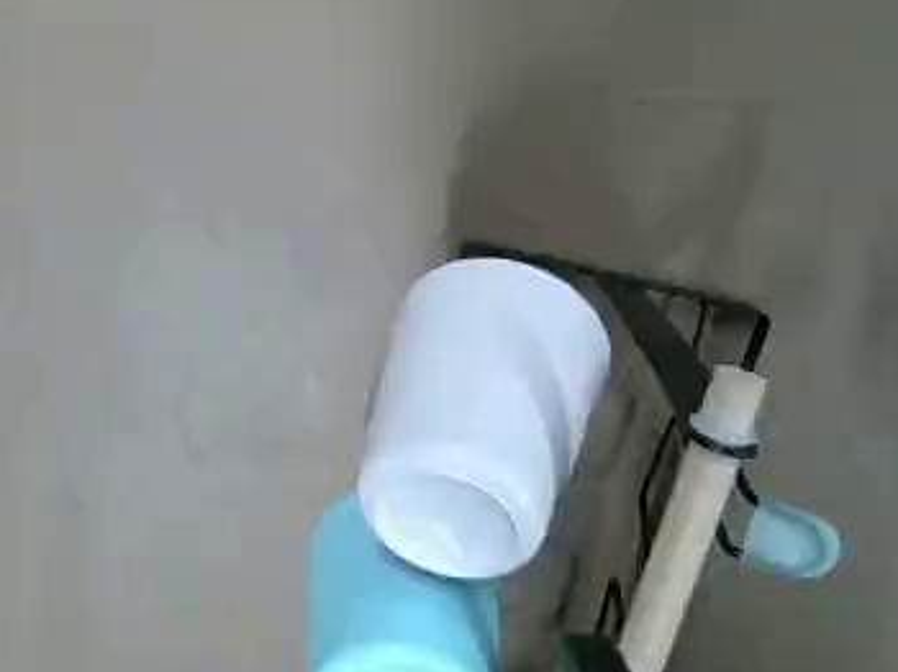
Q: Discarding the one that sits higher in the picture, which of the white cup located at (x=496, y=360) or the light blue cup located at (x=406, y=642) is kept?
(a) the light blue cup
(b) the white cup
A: (a)
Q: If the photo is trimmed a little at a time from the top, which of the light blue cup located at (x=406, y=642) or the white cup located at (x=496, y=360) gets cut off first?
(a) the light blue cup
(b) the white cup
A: (b)
